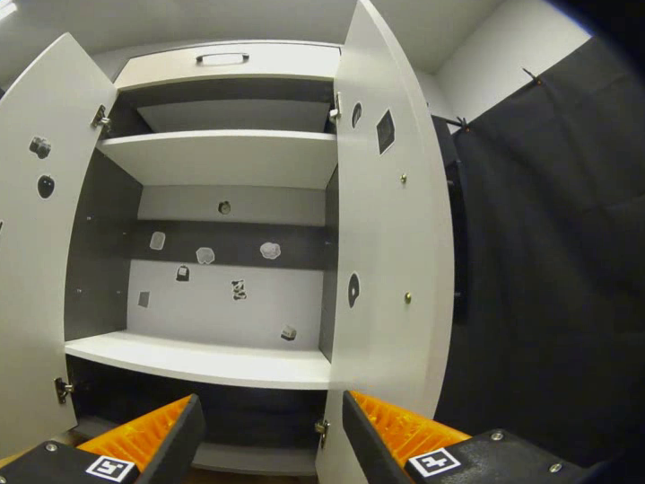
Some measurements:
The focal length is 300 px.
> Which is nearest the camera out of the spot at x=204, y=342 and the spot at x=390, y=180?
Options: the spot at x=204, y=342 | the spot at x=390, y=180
the spot at x=390, y=180
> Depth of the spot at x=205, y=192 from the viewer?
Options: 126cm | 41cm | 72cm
72cm
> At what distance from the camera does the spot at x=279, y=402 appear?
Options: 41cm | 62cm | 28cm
62cm
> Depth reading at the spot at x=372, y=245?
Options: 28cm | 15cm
28cm
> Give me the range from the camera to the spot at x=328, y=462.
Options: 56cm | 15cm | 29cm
29cm
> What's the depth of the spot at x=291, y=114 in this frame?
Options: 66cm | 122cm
66cm
